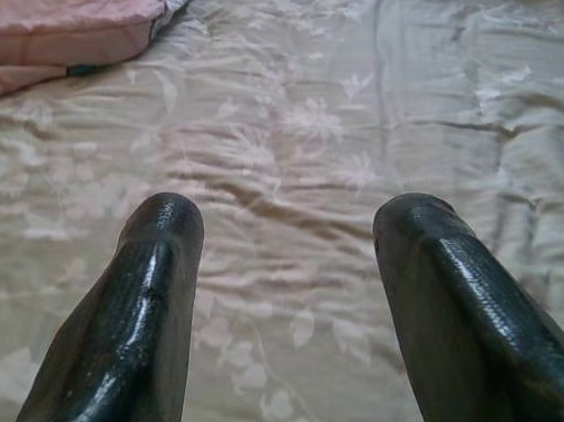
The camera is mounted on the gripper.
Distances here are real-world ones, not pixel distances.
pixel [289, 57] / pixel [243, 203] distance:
320 millimeters
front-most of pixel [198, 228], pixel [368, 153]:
pixel [198, 228]
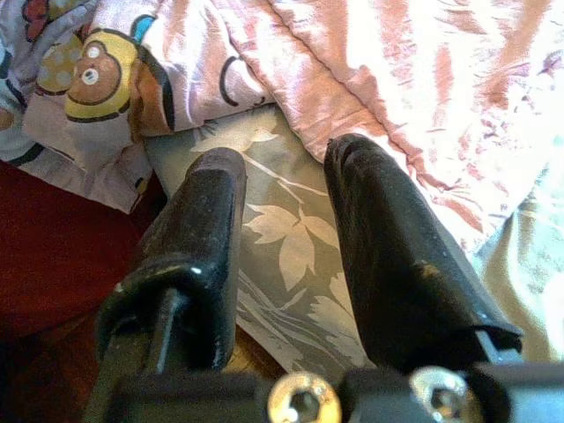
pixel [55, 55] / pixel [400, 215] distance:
382 millimeters
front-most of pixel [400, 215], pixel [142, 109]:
pixel [400, 215]
